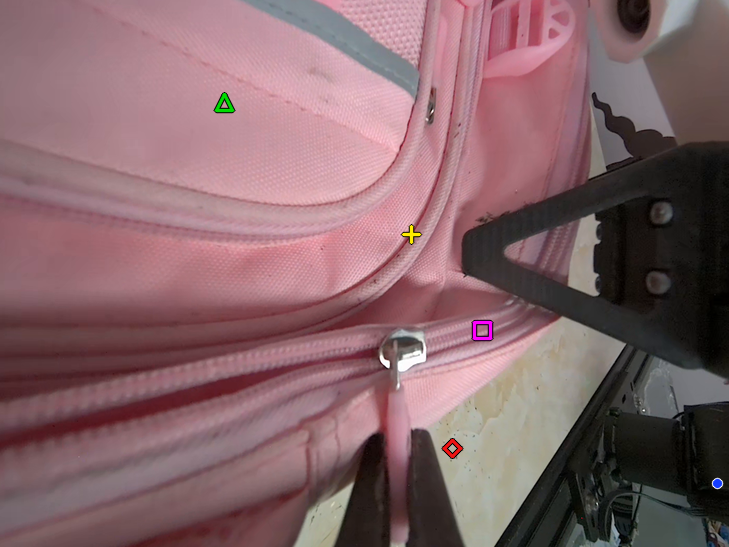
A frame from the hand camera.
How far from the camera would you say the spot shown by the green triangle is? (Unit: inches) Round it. That's 3 inches.
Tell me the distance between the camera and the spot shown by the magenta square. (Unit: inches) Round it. 5 inches or so.
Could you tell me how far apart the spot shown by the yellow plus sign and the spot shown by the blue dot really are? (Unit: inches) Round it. Around 14 inches.
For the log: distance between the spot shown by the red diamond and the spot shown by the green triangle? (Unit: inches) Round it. Close to 9 inches.
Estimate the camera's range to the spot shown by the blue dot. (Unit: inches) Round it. Depth: 10 inches.
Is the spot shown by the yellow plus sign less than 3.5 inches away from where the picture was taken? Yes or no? no
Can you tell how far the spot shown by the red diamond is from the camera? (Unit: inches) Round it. Depth: 9 inches.
